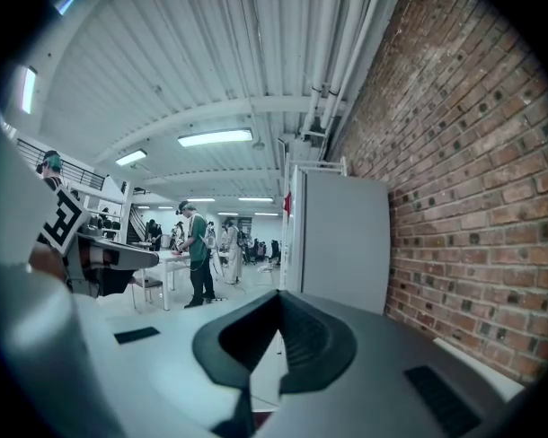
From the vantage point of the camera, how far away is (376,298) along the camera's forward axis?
543 millimetres

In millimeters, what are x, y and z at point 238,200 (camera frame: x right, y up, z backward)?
(-1092, 568, -4104)

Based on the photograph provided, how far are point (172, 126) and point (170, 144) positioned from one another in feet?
2.855

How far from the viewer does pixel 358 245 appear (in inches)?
23.37

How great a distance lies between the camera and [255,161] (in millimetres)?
3023

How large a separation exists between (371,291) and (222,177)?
378.7 centimetres

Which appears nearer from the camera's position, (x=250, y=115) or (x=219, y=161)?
(x=250, y=115)

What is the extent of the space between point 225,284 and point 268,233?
6.053 feet

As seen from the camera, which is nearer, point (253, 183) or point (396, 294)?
point (396, 294)

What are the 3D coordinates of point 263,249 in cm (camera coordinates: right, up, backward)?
(-31.6, -90.9, -402.9)

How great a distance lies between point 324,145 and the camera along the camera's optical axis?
1.798 metres

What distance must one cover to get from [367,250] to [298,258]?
36.4cm

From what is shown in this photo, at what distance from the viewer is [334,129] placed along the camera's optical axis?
1684mm

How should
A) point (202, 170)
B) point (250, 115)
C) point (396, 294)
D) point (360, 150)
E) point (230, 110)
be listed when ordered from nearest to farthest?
point (396, 294), point (360, 150), point (230, 110), point (250, 115), point (202, 170)

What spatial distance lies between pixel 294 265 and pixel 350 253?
0.938 feet

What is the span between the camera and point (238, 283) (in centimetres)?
307.2

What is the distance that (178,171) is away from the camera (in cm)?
343.3

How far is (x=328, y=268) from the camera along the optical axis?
1.916 ft

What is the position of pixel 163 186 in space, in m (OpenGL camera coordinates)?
(-3.833, 1.149, -3.947)

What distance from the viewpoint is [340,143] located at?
59.79 inches

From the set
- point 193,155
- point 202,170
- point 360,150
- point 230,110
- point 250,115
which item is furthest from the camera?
point 202,170

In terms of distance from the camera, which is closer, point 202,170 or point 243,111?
point 243,111

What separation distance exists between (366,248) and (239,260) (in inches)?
117.96
